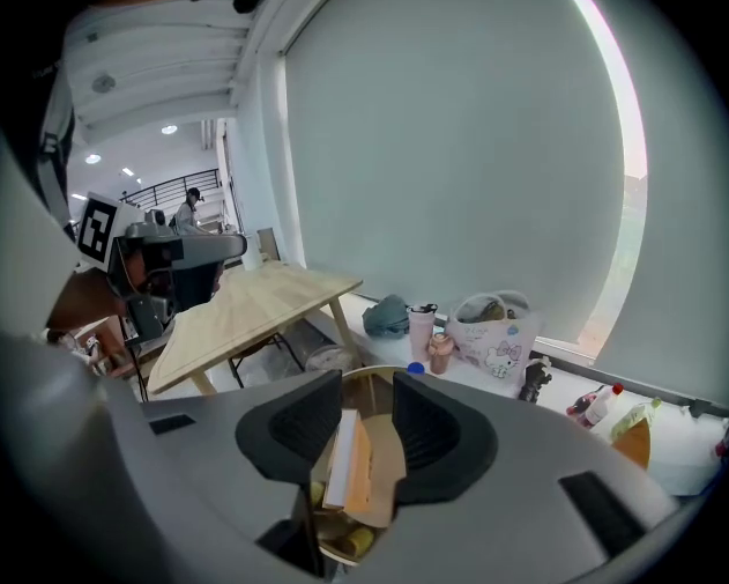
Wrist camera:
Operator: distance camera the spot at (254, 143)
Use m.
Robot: about 1.103 metres
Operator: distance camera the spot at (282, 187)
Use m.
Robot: about 1.148 metres
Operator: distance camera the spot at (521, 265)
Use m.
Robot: about 0.456 metres
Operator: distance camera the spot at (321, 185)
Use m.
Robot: about 0.992 metres
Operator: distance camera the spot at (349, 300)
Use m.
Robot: about 1.258 metres
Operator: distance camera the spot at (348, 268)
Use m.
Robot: about 1.143 metres
